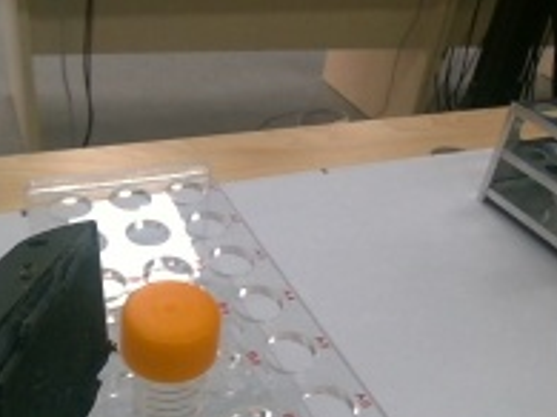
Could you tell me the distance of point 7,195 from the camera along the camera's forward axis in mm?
400

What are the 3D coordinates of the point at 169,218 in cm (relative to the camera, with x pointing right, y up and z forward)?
(-4.3, -0.4, 24.6)

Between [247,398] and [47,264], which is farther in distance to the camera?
[247,398]

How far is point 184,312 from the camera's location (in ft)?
0.418

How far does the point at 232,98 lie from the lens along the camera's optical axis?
7.259 feet

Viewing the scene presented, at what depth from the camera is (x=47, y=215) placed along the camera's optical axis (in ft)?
0.791

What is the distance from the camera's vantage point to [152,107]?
6.791ft

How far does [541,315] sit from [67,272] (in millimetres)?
314

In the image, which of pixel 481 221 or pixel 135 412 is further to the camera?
pixel 481 221

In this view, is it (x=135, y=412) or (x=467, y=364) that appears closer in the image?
(x=135, y=412)

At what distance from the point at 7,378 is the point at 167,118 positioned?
2005mm

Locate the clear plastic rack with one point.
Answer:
(238, 335)

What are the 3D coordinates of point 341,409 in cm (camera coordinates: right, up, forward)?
(1.8, -5.9, 17.8)

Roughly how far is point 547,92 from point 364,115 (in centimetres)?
71.4

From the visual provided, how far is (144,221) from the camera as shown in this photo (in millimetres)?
243

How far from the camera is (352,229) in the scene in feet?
1.262

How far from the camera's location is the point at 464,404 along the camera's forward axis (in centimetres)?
27.8

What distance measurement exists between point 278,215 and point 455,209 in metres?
0.124
